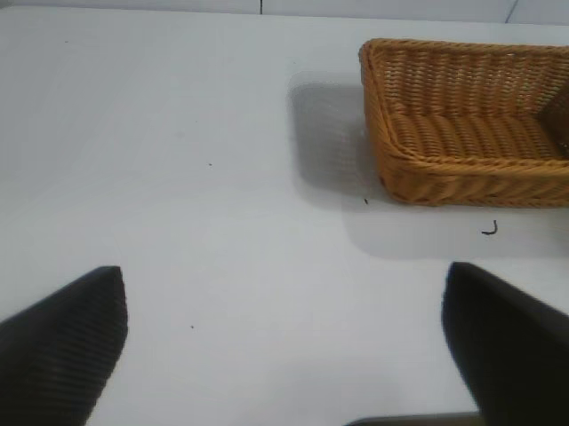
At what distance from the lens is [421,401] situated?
0.355 metres

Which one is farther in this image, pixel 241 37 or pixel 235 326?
pixel 241 37

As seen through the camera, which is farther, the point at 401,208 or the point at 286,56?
the point at 286,56

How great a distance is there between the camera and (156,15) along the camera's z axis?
66.5cm

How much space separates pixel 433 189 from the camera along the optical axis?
16.32 inches

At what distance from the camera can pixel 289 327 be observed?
382 mm

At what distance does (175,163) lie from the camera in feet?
1.603

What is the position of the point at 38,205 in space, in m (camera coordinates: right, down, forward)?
(-0.239, 0.004, 0.440)

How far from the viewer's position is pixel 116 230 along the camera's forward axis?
429 millimetres

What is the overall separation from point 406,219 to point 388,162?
0.077 metres

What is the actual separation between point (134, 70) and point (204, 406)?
421 millimetres

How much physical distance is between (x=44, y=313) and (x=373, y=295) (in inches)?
13.60

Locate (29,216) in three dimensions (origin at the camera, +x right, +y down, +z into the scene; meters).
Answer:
(-0.242, 0.015, 0.431)

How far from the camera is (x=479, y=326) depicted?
106mm

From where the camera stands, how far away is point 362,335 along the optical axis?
38.3 centimetres

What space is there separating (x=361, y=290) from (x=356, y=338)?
0.046 m

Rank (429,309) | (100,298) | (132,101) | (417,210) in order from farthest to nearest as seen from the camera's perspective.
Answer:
(132,101) > (417,210) > (429,309) > (100,298)

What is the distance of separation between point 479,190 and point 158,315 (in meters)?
0.303

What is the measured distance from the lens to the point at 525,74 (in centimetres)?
52.9

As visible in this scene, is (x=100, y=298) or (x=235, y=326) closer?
(x=100, y=298)

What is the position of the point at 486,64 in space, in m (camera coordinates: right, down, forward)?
(0.222, -0.154, 0.521)

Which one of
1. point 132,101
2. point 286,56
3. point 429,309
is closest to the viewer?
point 429,309

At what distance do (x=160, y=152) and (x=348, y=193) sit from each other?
0.206 metres
